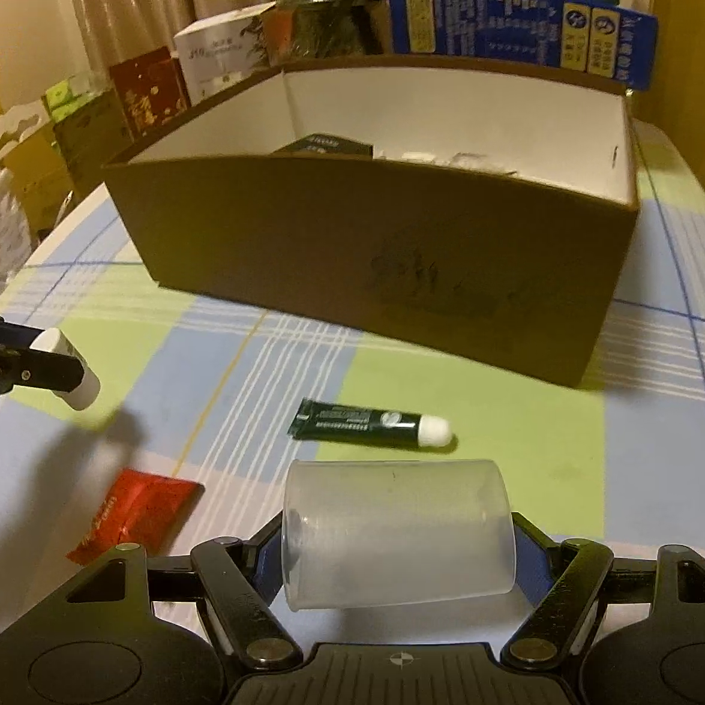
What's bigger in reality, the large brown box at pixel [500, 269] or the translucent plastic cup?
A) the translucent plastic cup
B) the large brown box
B
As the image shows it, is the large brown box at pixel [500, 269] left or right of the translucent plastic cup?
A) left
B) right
B
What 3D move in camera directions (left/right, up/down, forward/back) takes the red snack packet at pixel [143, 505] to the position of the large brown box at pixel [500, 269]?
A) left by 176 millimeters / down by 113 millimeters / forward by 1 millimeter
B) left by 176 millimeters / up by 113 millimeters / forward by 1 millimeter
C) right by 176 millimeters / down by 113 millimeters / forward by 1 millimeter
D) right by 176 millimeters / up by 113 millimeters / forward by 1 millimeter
D
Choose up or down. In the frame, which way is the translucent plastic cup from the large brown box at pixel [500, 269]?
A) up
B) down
B
